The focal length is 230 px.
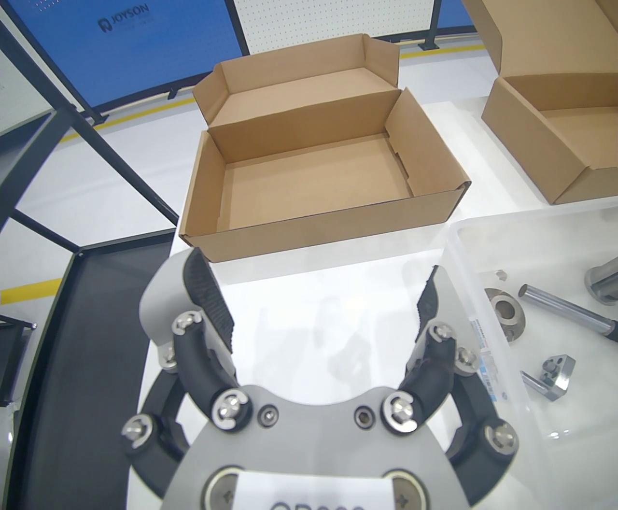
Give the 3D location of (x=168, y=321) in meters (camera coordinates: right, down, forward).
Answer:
(-0.048, 0.025, 0.085)

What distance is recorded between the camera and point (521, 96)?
29.0 centimetres

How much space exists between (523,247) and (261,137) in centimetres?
37.5

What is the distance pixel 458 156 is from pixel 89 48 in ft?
8.351

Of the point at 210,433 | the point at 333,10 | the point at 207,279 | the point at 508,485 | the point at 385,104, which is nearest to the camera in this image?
the point at 210,433

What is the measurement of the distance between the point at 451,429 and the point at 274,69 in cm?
62.4

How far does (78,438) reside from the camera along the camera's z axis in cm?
31.6

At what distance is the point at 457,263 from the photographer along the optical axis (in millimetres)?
188

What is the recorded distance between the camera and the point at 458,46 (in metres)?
1.487

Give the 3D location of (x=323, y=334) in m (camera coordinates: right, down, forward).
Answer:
(0.028, 0.086, 0.252)

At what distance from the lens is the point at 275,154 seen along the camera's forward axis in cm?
40.4

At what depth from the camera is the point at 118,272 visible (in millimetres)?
511

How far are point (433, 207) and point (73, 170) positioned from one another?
5.878ft

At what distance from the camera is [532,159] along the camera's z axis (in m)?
0.297

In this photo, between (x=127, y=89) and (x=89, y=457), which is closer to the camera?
(x=89, y=457)

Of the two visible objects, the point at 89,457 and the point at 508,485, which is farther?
the point at 89,457

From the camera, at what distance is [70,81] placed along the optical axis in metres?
1.652
